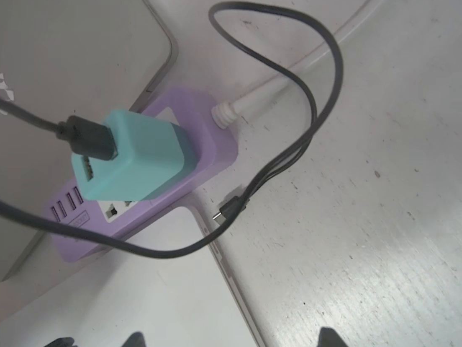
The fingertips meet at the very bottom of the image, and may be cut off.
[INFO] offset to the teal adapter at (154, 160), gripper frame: left 2.3 cm; up 3.8 cm; forward 5.7 cm
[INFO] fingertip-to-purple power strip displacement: left 1.3 cm; up 5.3 cm; forward 9.7 cm
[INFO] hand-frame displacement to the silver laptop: left 11.4 cm; up 8.4 cm; forward 17.5 cm
